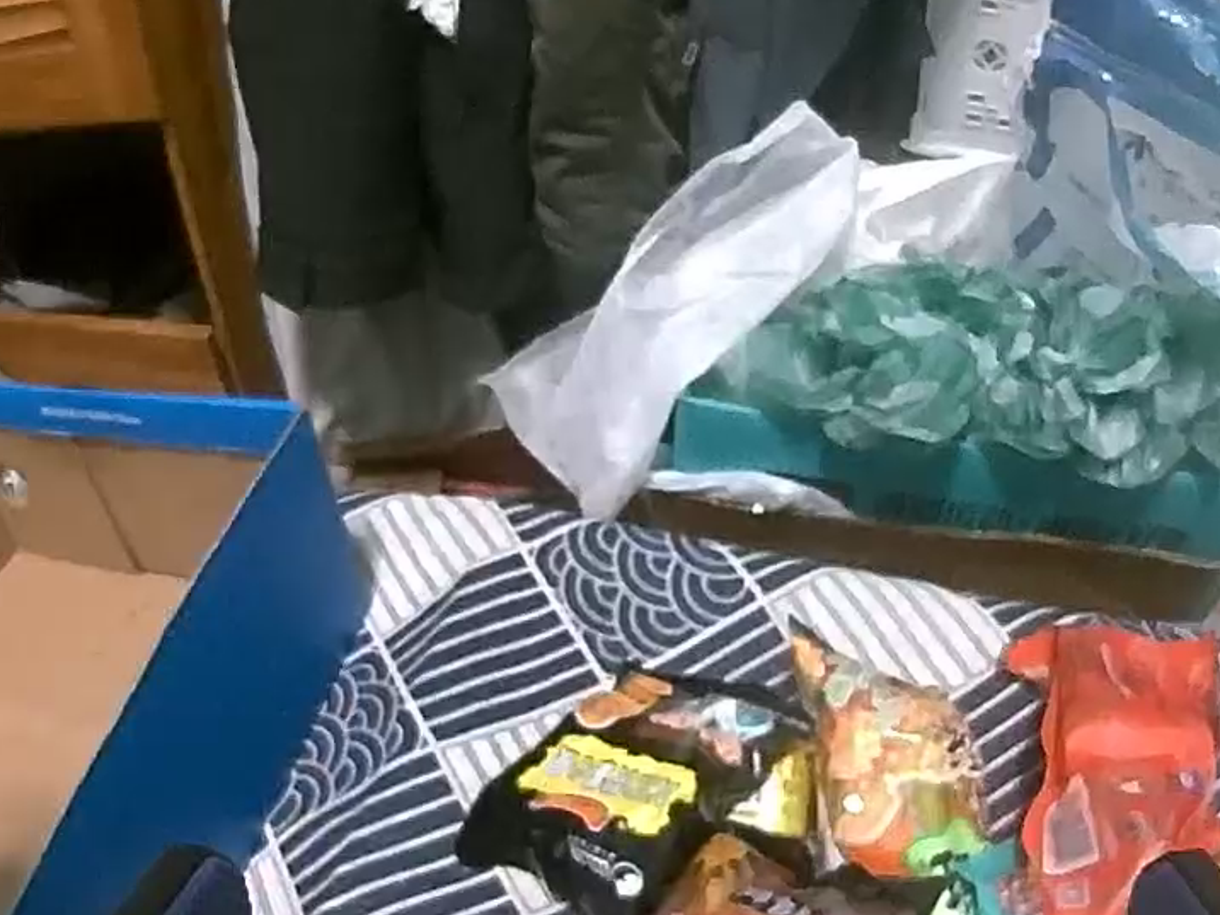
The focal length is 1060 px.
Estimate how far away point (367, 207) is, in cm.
61.1
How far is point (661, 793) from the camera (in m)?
0.324
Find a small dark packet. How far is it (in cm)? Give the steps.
Position in the image: (655, 765)
Edge pixels: (460, 859), (809, 743)
Span in the image = sqrt((809 - 460)**2 + (859 - 743)**2) = 368 px
Physical span ~ 12.8 cm
Distance = focal length * physical span / span in the image = 1060 * 12.8 / 368 = 36.9 cm
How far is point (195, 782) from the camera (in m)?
0.311
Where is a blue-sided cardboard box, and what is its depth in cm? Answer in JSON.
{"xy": [50, 641], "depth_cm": 42.7}
